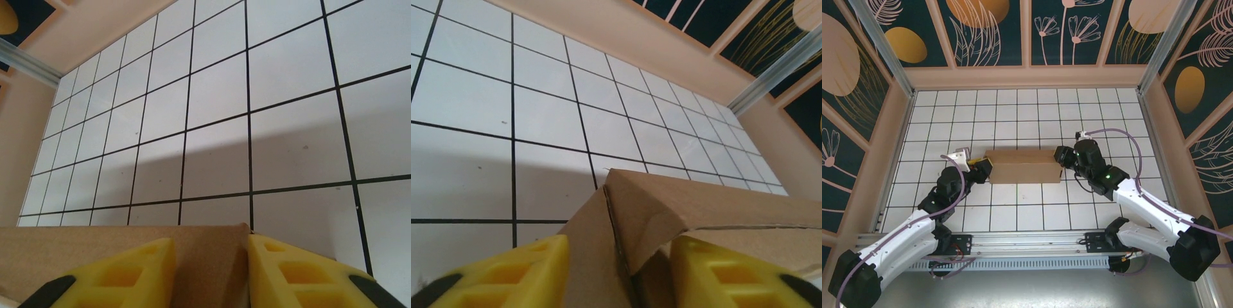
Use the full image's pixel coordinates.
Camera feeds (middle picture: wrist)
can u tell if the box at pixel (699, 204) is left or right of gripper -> right
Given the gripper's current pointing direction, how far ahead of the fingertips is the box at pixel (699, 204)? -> 0.013 meters
